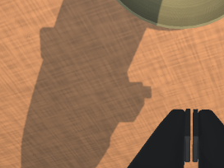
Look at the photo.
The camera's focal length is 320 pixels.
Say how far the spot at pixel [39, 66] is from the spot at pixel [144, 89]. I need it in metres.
roughly 0.15 m
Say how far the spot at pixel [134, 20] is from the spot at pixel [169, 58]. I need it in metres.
roughly 0.07 m
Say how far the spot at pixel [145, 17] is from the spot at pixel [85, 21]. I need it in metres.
roughly 0.10 m
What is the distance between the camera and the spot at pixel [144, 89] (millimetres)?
roughly 473 mm
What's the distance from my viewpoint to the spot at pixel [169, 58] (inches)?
roughly 17 in
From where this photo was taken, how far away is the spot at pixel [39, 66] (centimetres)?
roughly 48 cm
